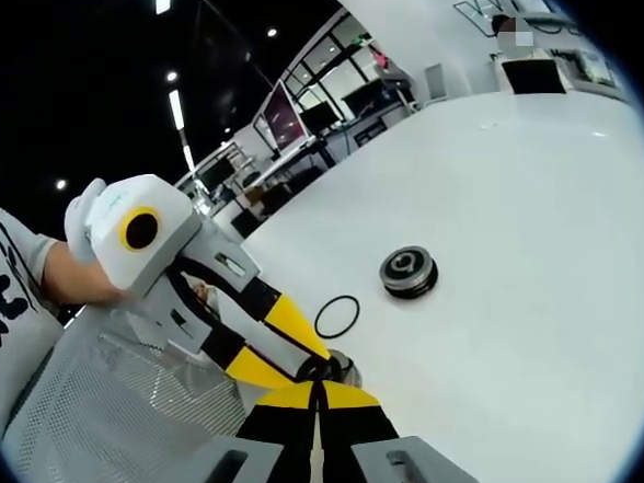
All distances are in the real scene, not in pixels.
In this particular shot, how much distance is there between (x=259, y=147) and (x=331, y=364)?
5.16m

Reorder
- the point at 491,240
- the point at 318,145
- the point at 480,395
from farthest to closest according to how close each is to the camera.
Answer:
1. the point at 318,145
2. the point at 491,240
3. the point at 480,395

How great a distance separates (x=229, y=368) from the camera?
0.11 meters

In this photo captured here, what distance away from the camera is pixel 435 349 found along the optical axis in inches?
4.55

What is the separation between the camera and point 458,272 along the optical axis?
0.494ft

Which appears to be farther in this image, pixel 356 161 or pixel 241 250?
pixel 356 161

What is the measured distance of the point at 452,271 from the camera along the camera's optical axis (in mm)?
154

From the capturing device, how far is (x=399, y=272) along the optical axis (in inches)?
6.30

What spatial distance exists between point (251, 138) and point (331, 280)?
16.799ft

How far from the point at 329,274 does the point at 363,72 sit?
363.2 cm

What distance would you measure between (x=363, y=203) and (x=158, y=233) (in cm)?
28.7

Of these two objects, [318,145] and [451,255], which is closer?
[451,255]

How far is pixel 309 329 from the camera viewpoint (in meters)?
0.13

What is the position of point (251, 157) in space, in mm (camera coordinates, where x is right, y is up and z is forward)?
(-1410, 1739, 4346)

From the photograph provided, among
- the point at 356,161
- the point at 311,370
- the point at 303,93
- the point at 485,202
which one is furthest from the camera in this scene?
the point at 303,93

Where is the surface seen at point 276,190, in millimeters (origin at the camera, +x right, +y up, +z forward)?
(-656, 758, 3286)

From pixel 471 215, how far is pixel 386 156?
14.06 inches

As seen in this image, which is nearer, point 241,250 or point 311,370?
point 311,370

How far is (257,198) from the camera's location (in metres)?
3.59

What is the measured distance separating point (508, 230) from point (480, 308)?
0.267 feet

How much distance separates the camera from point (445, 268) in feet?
0.53

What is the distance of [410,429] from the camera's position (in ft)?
0.28

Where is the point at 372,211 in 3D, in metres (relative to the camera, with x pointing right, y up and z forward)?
(0.068, 0.040, 0.306)
